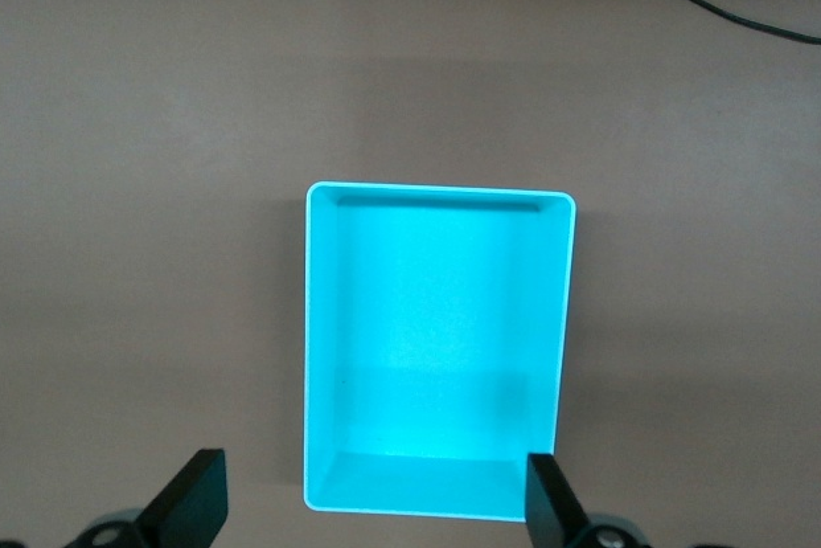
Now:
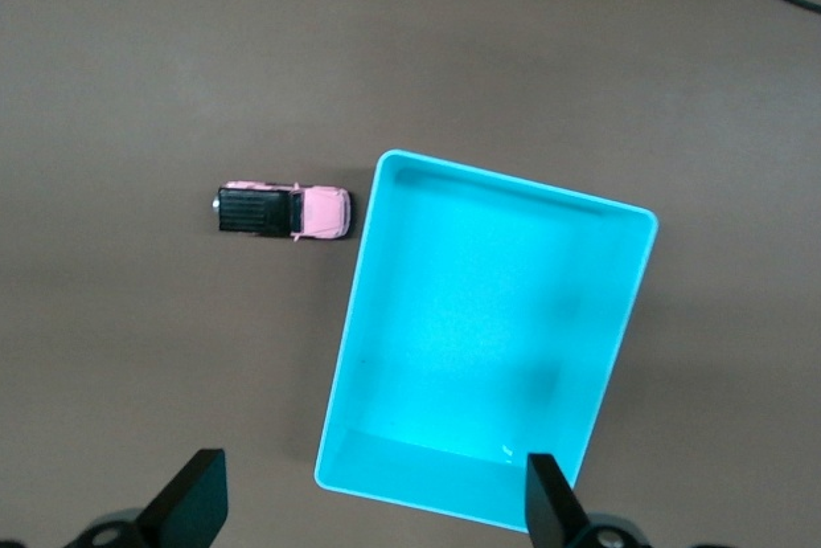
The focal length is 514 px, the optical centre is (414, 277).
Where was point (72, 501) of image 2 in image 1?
[72, 522]
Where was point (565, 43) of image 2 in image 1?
[530, 65]
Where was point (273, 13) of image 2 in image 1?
[257, 49]
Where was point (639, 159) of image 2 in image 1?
[606, 171]
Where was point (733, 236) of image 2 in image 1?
[700, 240]
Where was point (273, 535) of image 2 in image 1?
out of view
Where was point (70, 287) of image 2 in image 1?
[70, 312]
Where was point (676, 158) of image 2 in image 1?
[641, 168]
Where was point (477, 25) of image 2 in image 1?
[448, 53]
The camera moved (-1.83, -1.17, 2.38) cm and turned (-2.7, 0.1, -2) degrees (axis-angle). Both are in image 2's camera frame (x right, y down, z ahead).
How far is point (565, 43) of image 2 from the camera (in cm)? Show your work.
In image 1: (530, 65)
Lens distortion: small
Without the rotation = (530, 65) rotated by (2.7, -0.1, 2) degrees = (539, 40)
Parallax in x = 539 - 565 = -26 px
Pixels from centre = 539 - 414 = 125 px
Depth = (focal length × move right - pixels from centre × move ahead) / parallax = (514 × (-1.83) - 125 × 2.38) / (-26) = (-940.62 - 297.5) / (-26) = -1238.12 / (-26) = 47.6 cm
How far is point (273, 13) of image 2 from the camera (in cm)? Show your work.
In image 1: (257, 49)
Lens distortion: small
Without the rotation = (257, 49) rotated by (2.7, -0.1, 2) degrees = (261, 14)
Parallax in x = 261 - 273 = -12 px
Pixels from centre = 261 - 414 = -153 px
Depth = (focal length × move right - pixels from centre × move ahead) / parallax = (514 × (-1.83) - (-153) × 2.38) / (-12) = (-940.62 - (-364.14)) / (-12) = -576.48 / (-12) = 48.0 cm
